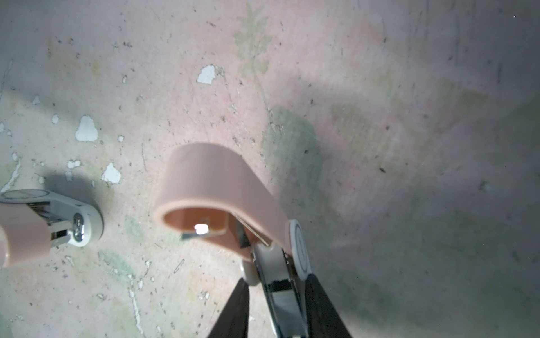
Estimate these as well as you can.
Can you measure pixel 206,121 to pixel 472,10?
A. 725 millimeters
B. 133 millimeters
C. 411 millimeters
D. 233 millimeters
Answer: B.
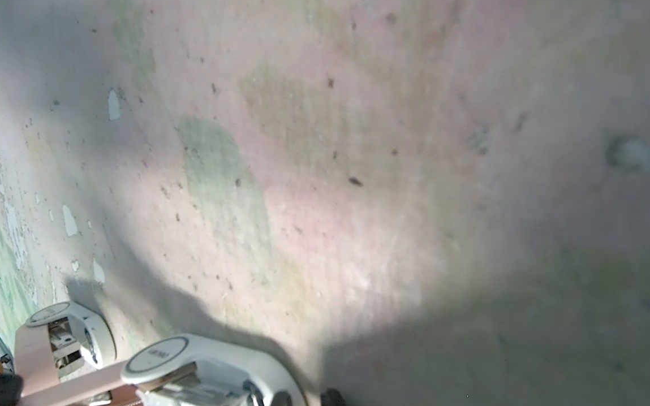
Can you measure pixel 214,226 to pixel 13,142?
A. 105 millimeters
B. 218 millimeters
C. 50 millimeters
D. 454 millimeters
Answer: B.
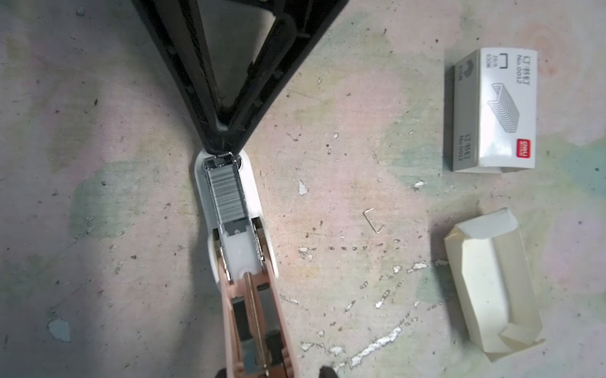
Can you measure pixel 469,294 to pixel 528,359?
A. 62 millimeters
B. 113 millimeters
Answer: A.
